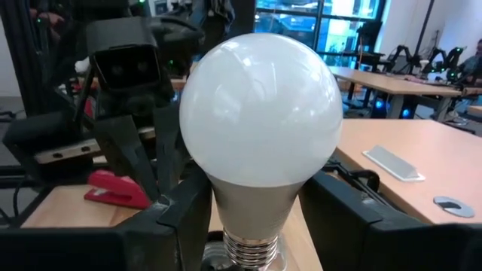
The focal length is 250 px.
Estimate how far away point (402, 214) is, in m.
0.07
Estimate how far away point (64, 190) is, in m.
0.55
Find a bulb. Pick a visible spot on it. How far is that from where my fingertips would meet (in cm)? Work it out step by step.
Where the fingertips would meet: pixel (264, 174), depth ≈ 10.9 cm
Bulb: pixel (261, 112), depth ≈ 6.7 cm
Ahead = object depth − fingertip depth = 6.7 − 10.9 = -4.2 cm
Right of the fingertips ≈ -0.5 cm
Down from the fingertips ≈ -2.4 cm
Distance = √(ahead² + right² + down²) = √((-4.2)² + (-0.5)² + (-2.4)²) = 4.9 cm
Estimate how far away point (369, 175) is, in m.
0.64
